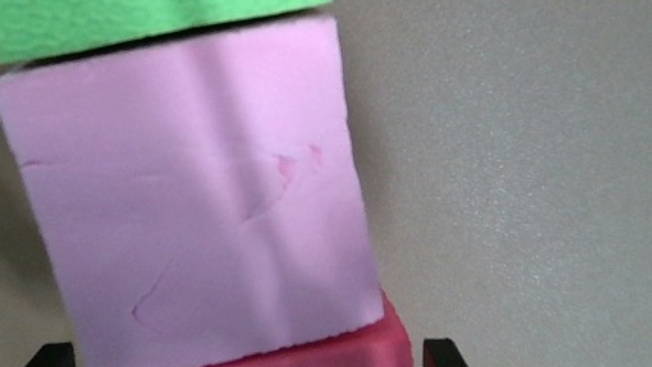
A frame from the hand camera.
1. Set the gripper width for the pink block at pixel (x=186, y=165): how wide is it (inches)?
2 in.
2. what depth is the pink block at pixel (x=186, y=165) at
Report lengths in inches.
4 in.
